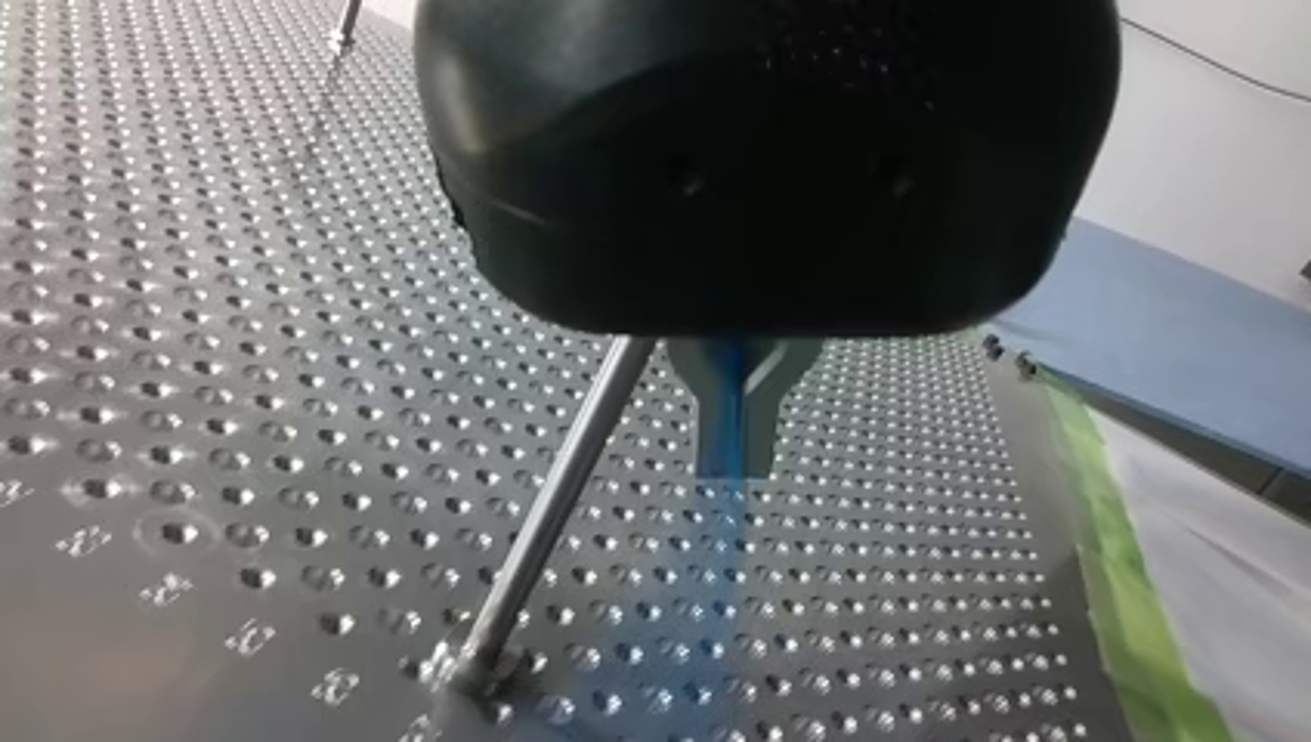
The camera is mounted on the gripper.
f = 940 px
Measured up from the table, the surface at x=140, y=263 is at 0.0 inches.
